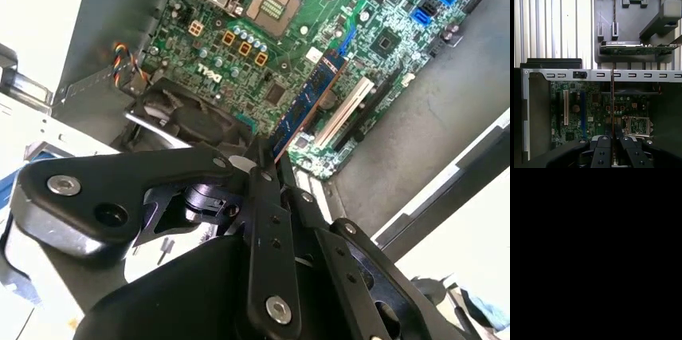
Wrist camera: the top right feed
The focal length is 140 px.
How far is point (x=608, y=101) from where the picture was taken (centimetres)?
35.1
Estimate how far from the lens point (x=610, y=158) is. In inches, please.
3.3
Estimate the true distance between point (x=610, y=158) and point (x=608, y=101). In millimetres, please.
268
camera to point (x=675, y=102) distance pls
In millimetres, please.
232
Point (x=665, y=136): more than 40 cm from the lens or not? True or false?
False
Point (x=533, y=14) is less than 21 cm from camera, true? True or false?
False
